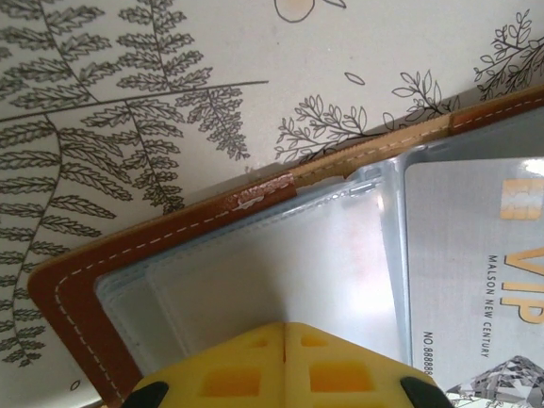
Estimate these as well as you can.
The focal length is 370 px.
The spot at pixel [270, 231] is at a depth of 8.4 cm.
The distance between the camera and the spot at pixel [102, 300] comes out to 7.6 cm.
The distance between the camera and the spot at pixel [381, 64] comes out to 8.4 cm.
